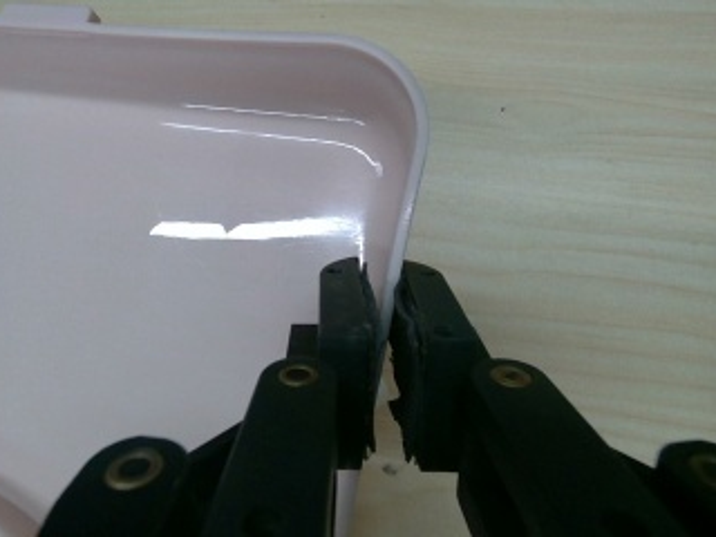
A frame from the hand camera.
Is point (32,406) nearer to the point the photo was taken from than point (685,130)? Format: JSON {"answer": true}
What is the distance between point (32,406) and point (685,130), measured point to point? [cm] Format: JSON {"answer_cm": 26.4}
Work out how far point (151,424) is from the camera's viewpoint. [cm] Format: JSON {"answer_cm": 14.2}
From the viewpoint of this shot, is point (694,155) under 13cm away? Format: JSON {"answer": false}
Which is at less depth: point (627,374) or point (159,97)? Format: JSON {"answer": "point (159,97)"}
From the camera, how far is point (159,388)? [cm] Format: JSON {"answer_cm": 14.5}
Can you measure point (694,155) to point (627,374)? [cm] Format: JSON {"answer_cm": 9.2}
